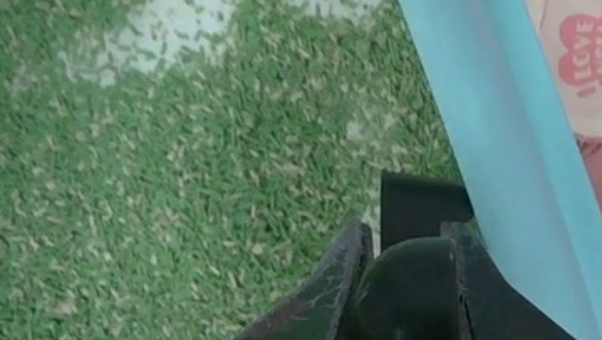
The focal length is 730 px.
is the camera less than 5 cm away from the round handle @ (404, 330)
Reply YES or NO.
NO.
Check whether the distance from the camera to pixel (124, 201) exceeds 46 cm. Reply YES or NO.
NO.
Estimate how far from the lens pixel (490, 103) is. (in cm) Digits only.
20.4
If I'm looking through this camera, how far away is pixel (83, 206) in cm? Digits only.
37.3
Which is nearer to us in this shot, pixel (550, 129) or pixel (195, 22)?
pixel (550, 129)
Kindly provide the distance between the round handle @ (404, 330) and pixel (79, 27). (in cm) Digits only.
33.0
Guess how far pixel (79, 27) is from the lens. (in cm) Digits only.
39.1
distance from camera to pixel (156, 71) in cm? Digits only.
37.8
